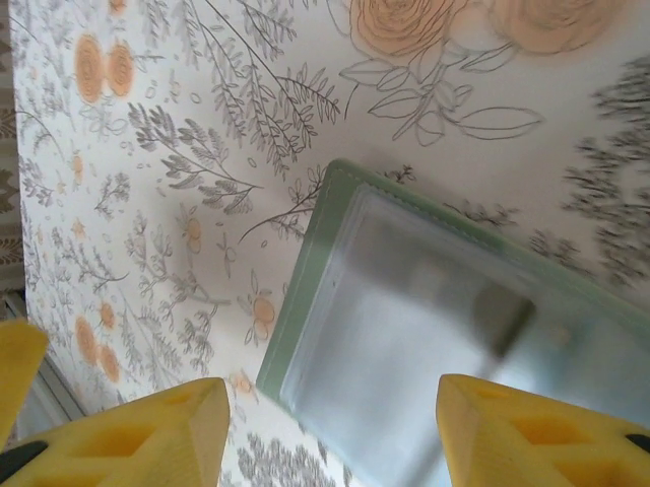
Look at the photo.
Relative to the camera, the card holder seen at <448, 346> sits at a depth of 11.1 centimeters.
From the viewpoint of this photo, point <480, 77> is 10.4 centimeters away.
Point <120, 116> has a depth from the camera of 22.5 centimeters.
Point <377, 105> is at a depth of 12.4 centimeters.
Out of point <434, 345> and point <291, 208>, the one further from the camera is point <291, 208>.
